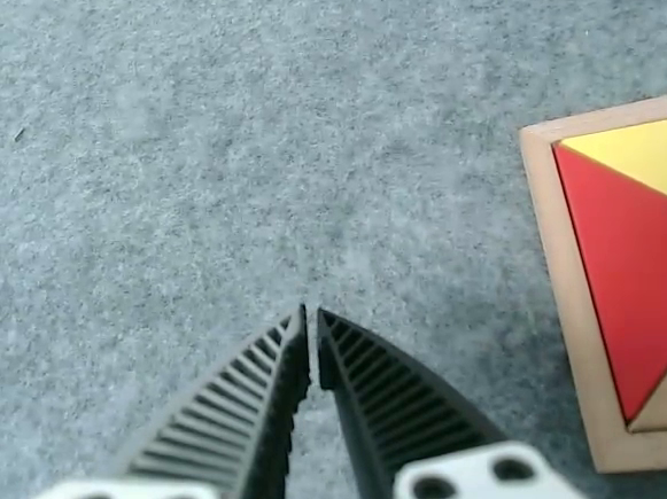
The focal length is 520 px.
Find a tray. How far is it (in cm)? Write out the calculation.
Pixel: (574, 305)
Opposite edges: (626, 104), (650, 469)
Size in pixels = √((650 − 626)² + (469 − 104)²) = 366 px
Actual size ≈ 12.0 cm
Distance from the camera = focal length × actual size ÷ size in pixels = 520 × 12.0 ÷ 366 = 17.0 cm
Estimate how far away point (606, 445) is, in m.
0.144
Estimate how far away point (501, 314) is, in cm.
17.2
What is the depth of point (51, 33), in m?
0.329
